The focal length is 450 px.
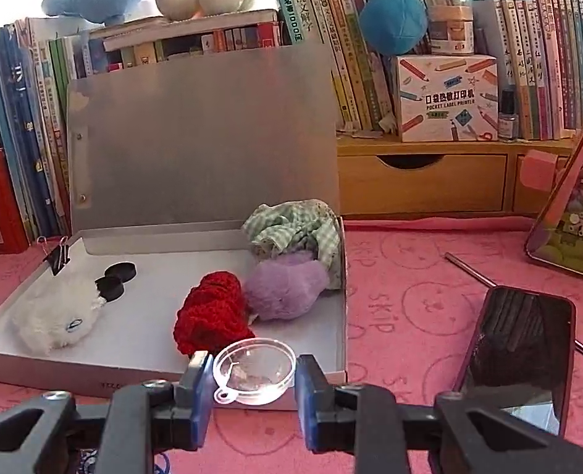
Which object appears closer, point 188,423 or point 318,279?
point 188,423

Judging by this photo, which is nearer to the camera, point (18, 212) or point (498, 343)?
point (498, 343)

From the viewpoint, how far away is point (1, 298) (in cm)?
43.2

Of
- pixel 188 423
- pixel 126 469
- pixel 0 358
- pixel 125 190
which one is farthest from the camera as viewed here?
pixel 125 190

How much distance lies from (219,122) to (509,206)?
1.165ft

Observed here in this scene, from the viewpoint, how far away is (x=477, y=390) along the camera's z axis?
0.881 ft

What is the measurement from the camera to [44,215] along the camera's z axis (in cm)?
54.8

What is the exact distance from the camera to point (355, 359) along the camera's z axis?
32.7 cm

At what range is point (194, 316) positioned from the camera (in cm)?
30.6

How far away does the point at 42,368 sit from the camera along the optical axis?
291mm

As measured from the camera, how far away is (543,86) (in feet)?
1.545

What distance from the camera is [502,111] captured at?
0.487 metres

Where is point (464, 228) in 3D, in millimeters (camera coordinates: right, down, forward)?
(195, -11, 493)

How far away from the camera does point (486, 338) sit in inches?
12.20

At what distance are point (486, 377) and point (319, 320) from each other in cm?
14.3

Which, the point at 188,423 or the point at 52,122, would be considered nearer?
the point at 188,423

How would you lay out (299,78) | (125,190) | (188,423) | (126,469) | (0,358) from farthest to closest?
(125,190)
(299,78)
(0,358)
(188,423)
(126,469)

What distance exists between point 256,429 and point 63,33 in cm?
51.9

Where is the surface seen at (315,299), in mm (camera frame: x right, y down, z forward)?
(19, 49, 361)

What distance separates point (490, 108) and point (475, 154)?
5.7 cm

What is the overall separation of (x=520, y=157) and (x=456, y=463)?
1.648 feet

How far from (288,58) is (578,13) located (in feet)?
1.240

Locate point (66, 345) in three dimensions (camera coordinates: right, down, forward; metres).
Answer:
(-0.192, 0.092, 0.354)
